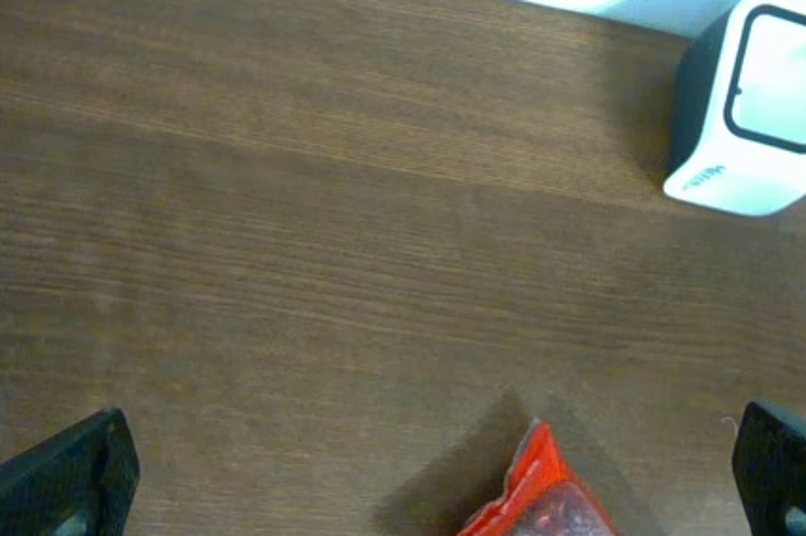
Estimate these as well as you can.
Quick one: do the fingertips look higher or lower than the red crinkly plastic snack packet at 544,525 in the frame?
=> In the frame, the fingertips appear higher than the red crinkly plastic snack packet at 544,525.
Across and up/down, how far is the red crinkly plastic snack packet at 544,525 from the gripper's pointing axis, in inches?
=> To line the gripper up with the red crinkly plastic snack packet at 544,525 in its own frame, it should move 2.2 inches right and 8.6 inches down.
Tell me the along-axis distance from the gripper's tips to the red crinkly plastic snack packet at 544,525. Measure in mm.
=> That'd be 153 millimetres.
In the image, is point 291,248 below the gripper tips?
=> No.
